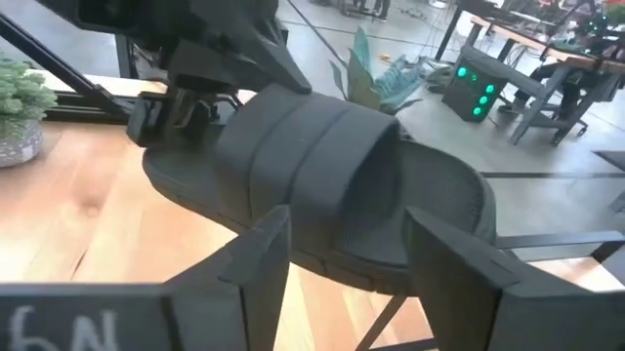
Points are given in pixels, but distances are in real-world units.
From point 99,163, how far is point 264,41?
40.7cm

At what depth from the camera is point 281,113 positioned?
0.540ft

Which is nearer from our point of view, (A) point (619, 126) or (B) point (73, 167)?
(B) point (73, 167)

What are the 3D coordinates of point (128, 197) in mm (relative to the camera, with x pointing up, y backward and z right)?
(-30, -422, -244)

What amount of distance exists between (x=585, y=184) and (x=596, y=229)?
2.238 feet

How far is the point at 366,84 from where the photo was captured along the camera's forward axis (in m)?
0.447

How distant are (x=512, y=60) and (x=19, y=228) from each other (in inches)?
156.30

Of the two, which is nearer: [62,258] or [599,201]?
[62,258]

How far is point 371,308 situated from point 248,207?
266mm

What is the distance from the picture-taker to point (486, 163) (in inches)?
101.89

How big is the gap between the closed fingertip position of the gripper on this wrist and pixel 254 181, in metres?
0.063

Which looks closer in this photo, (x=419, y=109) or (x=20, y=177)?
(x=20, y=177)

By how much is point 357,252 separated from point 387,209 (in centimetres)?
3.9

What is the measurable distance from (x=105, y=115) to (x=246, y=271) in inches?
23.01

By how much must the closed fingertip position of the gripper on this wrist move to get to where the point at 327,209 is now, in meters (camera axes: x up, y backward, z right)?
(0.003, -0.033, -0.003)

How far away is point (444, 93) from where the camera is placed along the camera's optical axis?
353.7 cm

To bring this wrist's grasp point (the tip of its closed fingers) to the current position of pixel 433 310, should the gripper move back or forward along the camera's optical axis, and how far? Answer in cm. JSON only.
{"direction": "back", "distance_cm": 3.2}

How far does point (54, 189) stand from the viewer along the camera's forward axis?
40.6 centimetres

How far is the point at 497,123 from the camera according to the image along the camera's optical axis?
336.3 centimetres

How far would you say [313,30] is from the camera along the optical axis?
403.4 centimetres

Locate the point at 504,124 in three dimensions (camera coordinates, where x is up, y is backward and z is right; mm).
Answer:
(543, -3370, 2082)

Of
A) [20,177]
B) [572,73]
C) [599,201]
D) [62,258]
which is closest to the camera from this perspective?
[62,258]

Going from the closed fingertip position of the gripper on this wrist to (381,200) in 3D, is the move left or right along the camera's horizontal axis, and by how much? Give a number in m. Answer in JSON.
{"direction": "right", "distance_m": 0.030}

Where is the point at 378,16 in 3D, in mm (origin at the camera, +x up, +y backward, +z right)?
(2218, -4394, 951)

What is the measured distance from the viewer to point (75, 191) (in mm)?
411

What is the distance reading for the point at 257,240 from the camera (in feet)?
0.255

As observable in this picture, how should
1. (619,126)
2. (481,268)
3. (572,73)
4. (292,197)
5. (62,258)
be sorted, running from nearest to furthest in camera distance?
(481,268)
(292,197)
(62,258)
(572,73)
(619,126)
